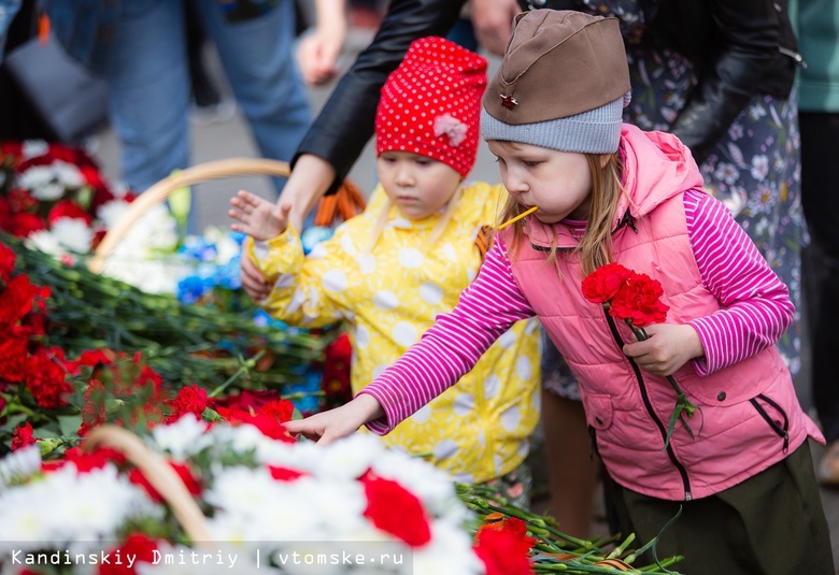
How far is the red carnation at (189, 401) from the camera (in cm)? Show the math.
Edge pixels: (169, 403), (207, 403)
Actual size ≈ 4.6 cm
Size in pixels = 207 - 169 = 38 px
Focal length ≈ 2140 px
Depth = focal length * actual size / size in pixels = 2140 * 4.6 / 38 = 259.1 cm
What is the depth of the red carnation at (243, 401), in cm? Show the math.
Edge pixels: (207, 399), (278, 399)
Actual size ≈ 10.0 cm
Size in pixels = 278 - 207 = 71 px
Depth = focal length * actual size / size in pixels = 2140 * 10.0 / 71 = 301.4 cm
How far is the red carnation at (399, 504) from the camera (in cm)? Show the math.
Edge pixels: (359, 479), (431, 535)
Actual size ≈ 9.6 cm
Size in pixels = sqrt((431 - 359)^2 + (535 - 479)^2) = 91 px
Depth = focal length * actual size / size in pixels = 2140 * 9.6 / 91 = 225.8 cm
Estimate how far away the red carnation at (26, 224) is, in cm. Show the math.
Edge pixels: (6, 230), (39, 216)
Actual size ≈ 6.5 cm
Size in pixels = sqrt((39 - 6)^2 + (230 - 216)^2) = 36 px
Depth = focal length * actual size / size in pixels = 2140 * 6.5 / 36 = 386.4 cm
